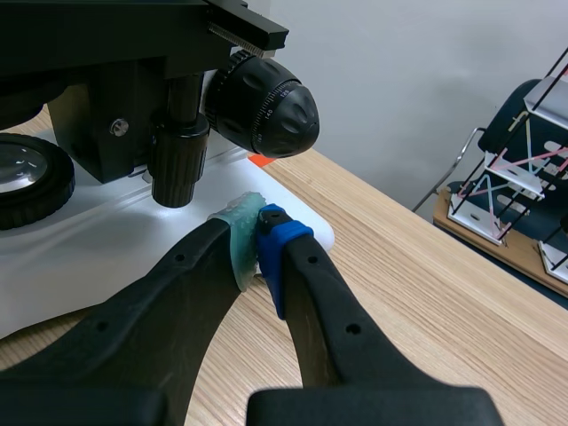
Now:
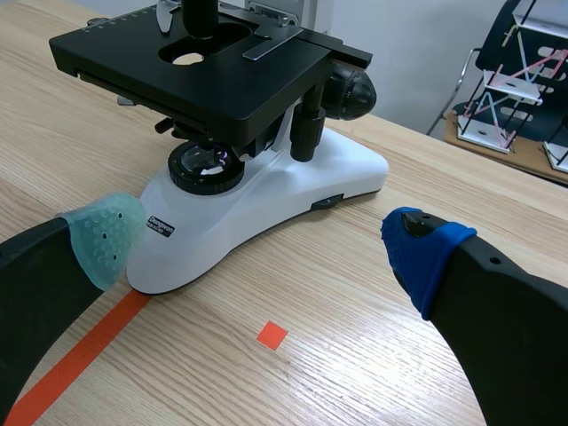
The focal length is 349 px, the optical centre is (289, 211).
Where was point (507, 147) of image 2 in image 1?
[499, 239]
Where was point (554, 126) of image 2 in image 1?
[552, 227]
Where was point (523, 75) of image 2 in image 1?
[526, 165]
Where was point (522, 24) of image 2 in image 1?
[533, 110]
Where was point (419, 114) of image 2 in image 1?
[411, 187]
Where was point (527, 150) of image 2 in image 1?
[520, 246]
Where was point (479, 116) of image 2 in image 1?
[474, 199]
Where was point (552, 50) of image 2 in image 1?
[559, 146]
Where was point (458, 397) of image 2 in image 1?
out of view
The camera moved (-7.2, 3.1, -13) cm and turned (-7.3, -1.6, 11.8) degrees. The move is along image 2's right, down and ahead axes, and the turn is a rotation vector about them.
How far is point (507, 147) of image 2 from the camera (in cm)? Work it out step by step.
In image 1: (499, 239)
Lens distortion: small
Without the rotation = (499, 239) rotated by (7.3, 1.6, -11.8) degrees = (510, 149)
Shift in x = 510 - 507 = 3 px, too small to triangulate
Estimated depth: about 107.1 cm
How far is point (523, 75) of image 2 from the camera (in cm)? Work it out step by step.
In image 1: (526, 165)
Lens distortion: small
Without the rotation = (526, 165) rotated by (7.3, 1.6, -11.8) degrees = (529, 66)
Shift in y = 66 - 75 = -9 px, too small to triangulate
Estimated depth: about 103.6 cm
